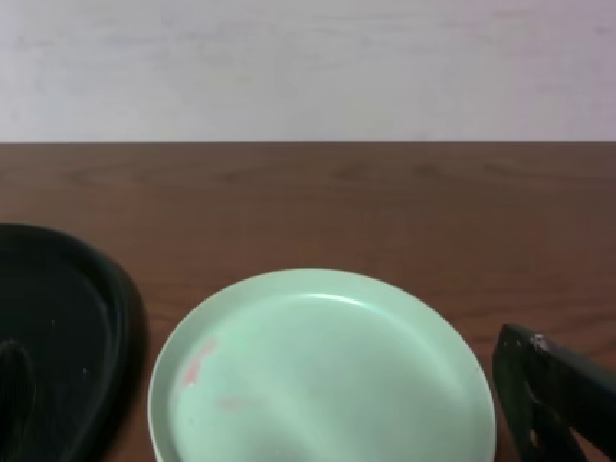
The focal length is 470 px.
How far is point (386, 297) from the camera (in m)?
0.319
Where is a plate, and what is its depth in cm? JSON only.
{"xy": [315, 369], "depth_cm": 29.2}
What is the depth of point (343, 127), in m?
0.614
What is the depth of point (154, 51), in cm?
59.9
